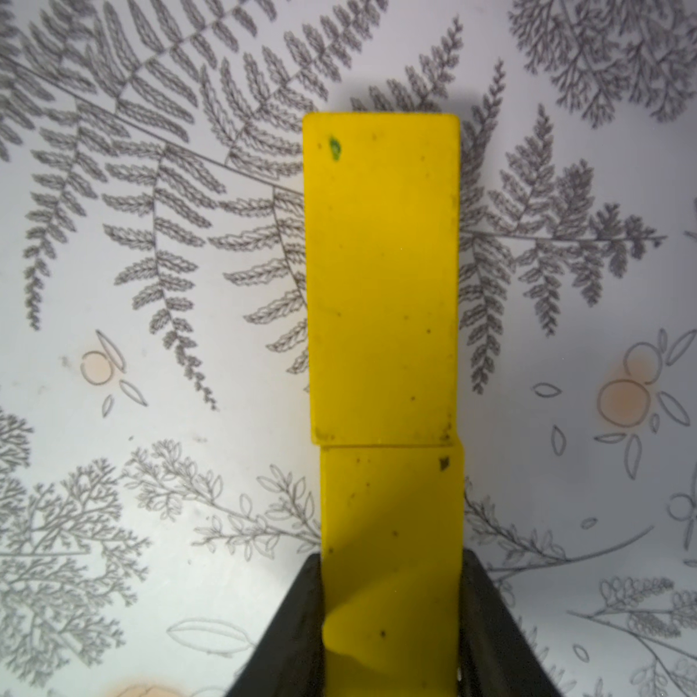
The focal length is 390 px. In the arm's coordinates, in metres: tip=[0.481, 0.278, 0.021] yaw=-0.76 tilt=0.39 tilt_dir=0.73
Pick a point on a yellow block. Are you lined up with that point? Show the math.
Yellow block: at (391, 513)
Where the gripper would land: (388, 574)
Error right in the picture ≈ -0.001 m
Error up in the picture ≈ 0.020 m
Picture right, in the arm's axes = (cos(yaw), sin(yaw)) = (cos(-0.76), sin(-0.76)) = (0.725, -0.689)
Picture up, in the arm's axes = (-sin(yaw), cos(yaw)) = (0.689, 0.725)
Move = error right × picture right + error up × picture up = -0.001 × (0.725, -0.689) + 0.020 × (0.689, 0.725) = (0.013, 0.015) m
New position = tip + move = (0.481, 0.278) + (0.013, 0.015) = (0.494, 0.293) m
Distance to move = √(0.013² + 0.015²) = 0.01985 m
Lined up (within 0.02 m)? 0.01985 < 0.02, so yes
